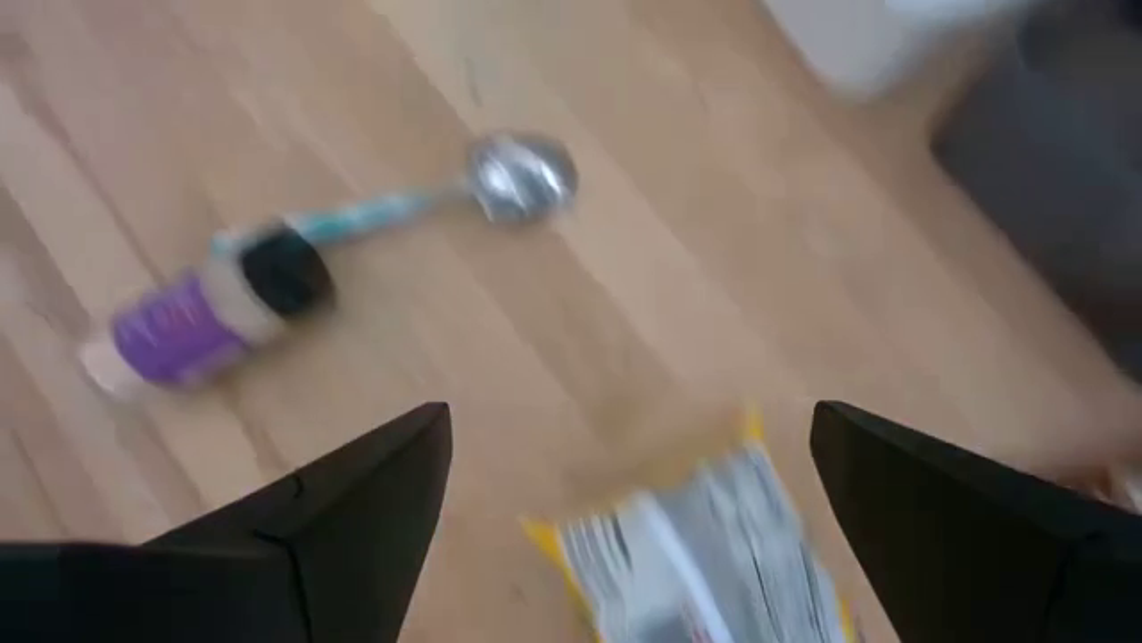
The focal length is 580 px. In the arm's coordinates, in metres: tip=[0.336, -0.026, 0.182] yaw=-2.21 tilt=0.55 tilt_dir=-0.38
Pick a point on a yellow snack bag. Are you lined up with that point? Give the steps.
Yellow snack bag: at (695, 554)
Going straight down, the gripper lands at: (652, 426)
Offset right in the picture ≈ 0.017 m
Offset up in the picture ≈ -0.051 m
Picture right, in the arm's axes = (cos(yaw), sin(yaw)) = (cos(-2.21), sin(-2.21)) = (-0.597, -0.803)
Picture up, in the arm's axes = (-sin(yaw), cos(yaw)) = (0.803, -0.597)
Move = offset right × picture right + offset up × picture up = 0.017 × (-0.597, -0.803) + (-0.051) × (0.803, -0.597) = (-0.051, 0.017) m
Target = tip + move = (0.336, -0.026) + (-0.051, 0.017) = (0.285, -0.009) m
Length of the move = √((-0.051)² + 0.017²) = 0.054 m
Lined up (within 0.02 m)? 0.054 ≥ 0.02, so no
